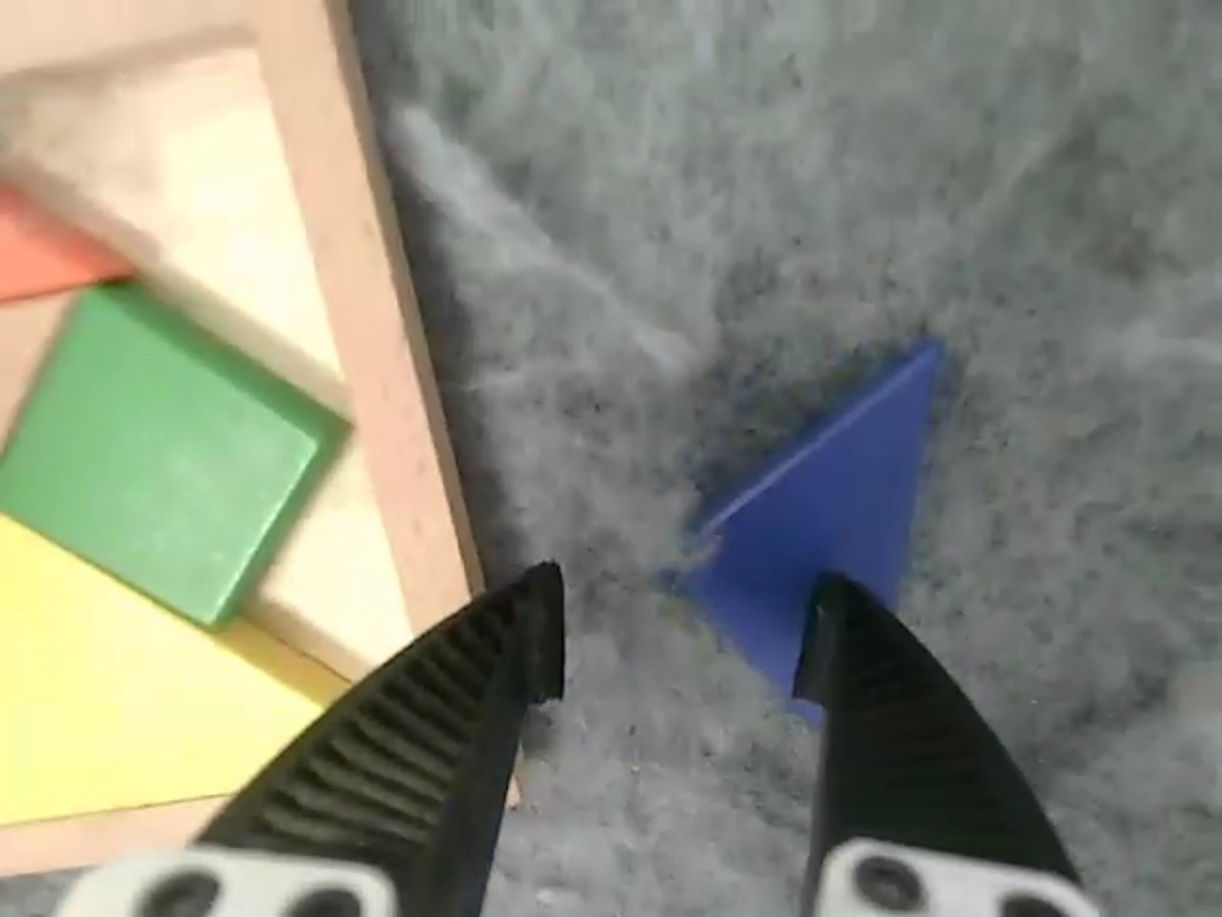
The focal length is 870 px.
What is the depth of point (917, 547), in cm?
13.1
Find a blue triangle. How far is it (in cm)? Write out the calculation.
Location: (831, 518)
Opposite edges: (789, 447), (903, 562)
Apparent size = √((903 - 789)² + (562 - 447)²) = 162 px
Physical size ≈ 2.5 cm
Depth = focal length · physical size / apparent size = 870 · 2.5 / 162 = 13.4 cm
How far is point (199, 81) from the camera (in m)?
0.11
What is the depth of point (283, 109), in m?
0.11
